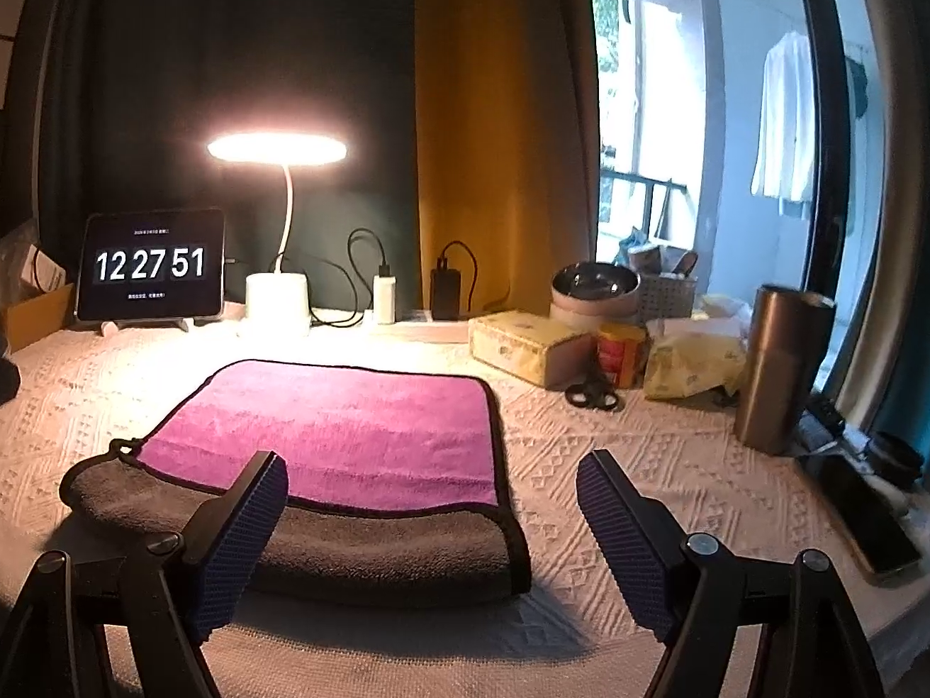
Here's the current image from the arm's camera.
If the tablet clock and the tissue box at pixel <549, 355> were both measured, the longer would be the tablet clock.
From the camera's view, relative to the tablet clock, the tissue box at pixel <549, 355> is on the right.
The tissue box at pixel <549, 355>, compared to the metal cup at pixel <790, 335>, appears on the left side in the image.
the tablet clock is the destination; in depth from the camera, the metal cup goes farther
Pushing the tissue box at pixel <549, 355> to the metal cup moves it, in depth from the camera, closer
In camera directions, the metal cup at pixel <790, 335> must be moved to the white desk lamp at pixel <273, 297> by 541 mm left, 54 mm up and 304 mm forward.
